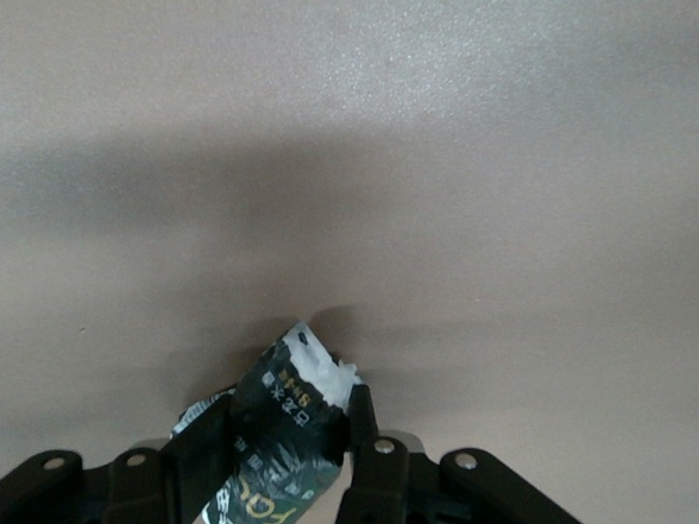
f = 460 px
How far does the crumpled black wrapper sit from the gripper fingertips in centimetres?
Around 3.6 cm
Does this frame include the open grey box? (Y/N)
N
